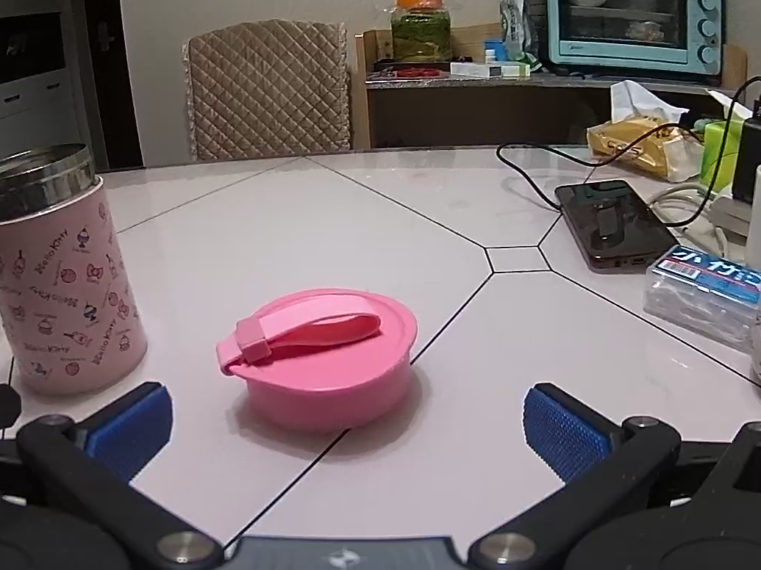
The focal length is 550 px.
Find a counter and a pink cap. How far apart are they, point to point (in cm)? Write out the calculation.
Counter: at (345, 221), depth ≈ 51.2 cm
Pink cap: at (325, 353), depth ≈ 25.7 cm
Offset across the image ≈ 8.1 cm
Depth offset = 51.2 - 25.7 = 25.5 cm
Distance = sqrt(offset across the image^2 + depth offset^2) = sqrt(8.1^2 + 25.5^2) = 26.8 cm
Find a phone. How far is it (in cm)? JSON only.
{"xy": [614, 224], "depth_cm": 41.9}
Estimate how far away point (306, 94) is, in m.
1.353
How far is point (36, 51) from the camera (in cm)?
275.0
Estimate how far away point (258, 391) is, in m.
0.249
